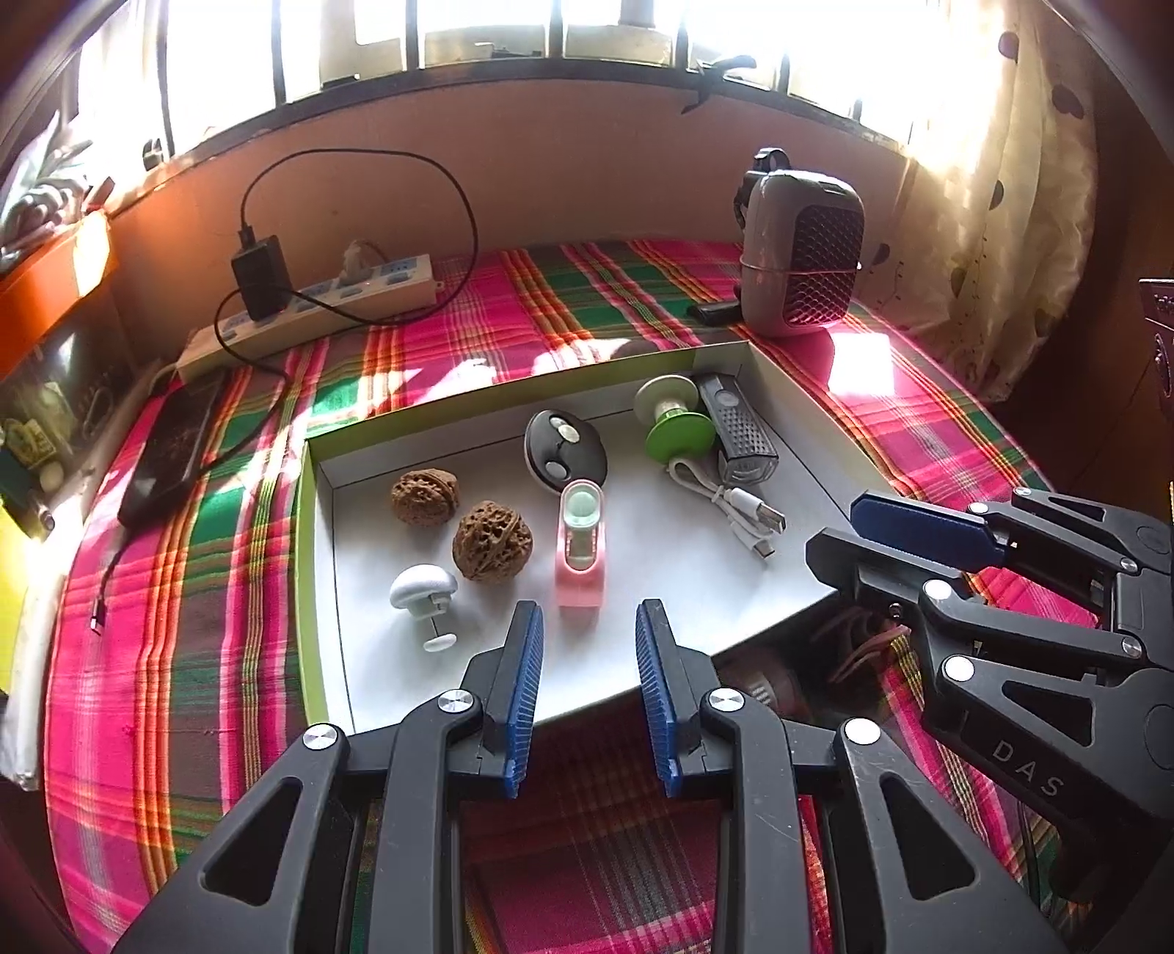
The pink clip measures 17 mm across.
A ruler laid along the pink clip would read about 50 mm.
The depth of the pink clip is 173 mm.
